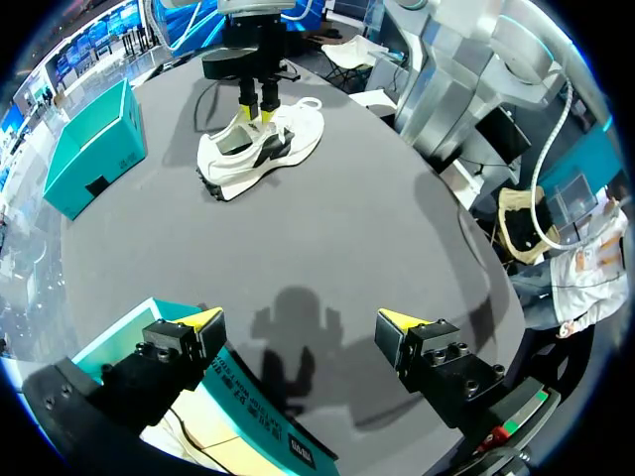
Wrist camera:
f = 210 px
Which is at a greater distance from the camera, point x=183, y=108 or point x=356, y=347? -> point x=183, y=108
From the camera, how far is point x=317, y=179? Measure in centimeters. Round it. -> approximately 41 cm
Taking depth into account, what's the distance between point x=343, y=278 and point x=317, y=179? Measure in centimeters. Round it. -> approximately 20 cm
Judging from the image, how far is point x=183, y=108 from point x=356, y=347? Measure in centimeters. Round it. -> approximately 74 cm
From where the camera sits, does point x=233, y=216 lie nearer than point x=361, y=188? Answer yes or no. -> yes
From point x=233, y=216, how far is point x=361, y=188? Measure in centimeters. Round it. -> approximately 25 cm
